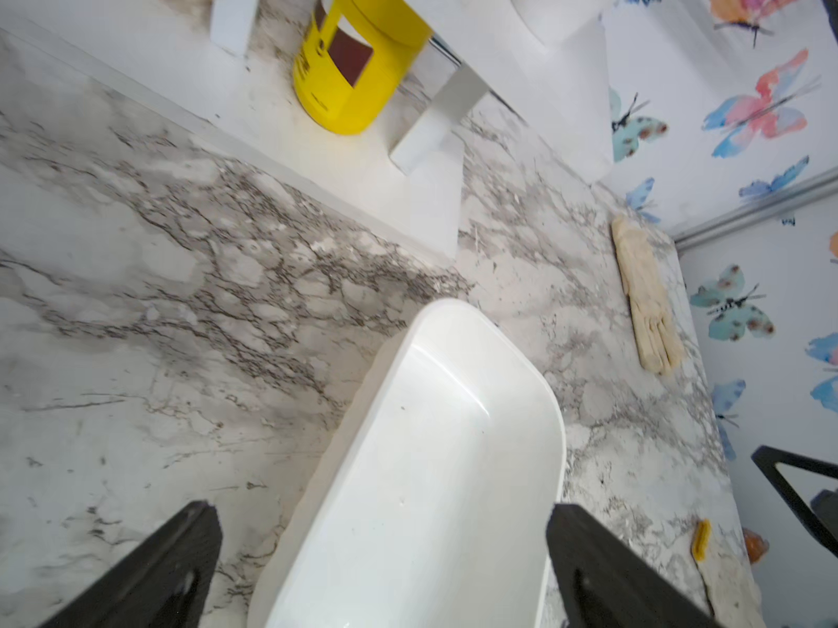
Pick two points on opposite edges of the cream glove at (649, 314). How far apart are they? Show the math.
Actual span ~ 23.8 cm
Edge pixels: (619, 216), (667, 373)
Span in the image = sqrt((667 - 619)**2 + (373 - 216)**2) = 164 px
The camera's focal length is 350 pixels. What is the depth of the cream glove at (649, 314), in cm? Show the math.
Depth = focal length * actual span / span in the image = 350 * 23.8 / 164 = 50.8 cm
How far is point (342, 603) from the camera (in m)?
0.220
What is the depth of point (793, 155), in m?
0.569
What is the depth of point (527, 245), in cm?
43.4
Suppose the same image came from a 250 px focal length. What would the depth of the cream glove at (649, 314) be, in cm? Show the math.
Depth = focal length * actual span / span in the image = 250 * 23.8 / 164 = 36.3 cm
